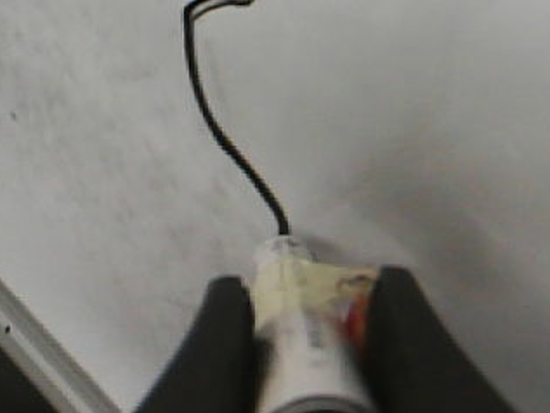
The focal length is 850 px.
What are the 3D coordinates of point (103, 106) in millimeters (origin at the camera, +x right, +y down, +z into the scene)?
(-48, -28, 238)

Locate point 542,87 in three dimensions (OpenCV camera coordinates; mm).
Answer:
(55, -24, 173)

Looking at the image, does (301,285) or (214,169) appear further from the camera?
(214,169)

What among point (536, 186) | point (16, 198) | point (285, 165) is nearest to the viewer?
point (536, 186)

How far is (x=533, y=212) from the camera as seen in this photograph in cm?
18.3

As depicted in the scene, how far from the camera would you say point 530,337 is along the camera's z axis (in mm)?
194

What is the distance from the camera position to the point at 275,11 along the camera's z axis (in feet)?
0.65

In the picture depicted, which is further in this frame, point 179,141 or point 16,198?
point 16,198

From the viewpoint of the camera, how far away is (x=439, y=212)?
0.642ft

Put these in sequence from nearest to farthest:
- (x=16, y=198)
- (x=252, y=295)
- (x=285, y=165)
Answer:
(x=252, y=295) → (x=285, y=165) → (x=16, y=198)

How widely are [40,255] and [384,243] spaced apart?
0.12m

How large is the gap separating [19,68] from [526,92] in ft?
0.50

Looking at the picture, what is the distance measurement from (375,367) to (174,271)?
15.6 cm

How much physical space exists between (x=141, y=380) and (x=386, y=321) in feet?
0.60

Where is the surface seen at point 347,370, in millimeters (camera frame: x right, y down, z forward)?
(8, 17, 90)

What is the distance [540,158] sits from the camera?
0.18m

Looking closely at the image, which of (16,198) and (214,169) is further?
(16,198)

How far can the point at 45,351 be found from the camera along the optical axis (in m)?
0.29

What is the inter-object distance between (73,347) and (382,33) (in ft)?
0.50

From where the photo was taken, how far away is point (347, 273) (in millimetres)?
117

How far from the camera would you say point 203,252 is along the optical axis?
0.23 m

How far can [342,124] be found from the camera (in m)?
0.20
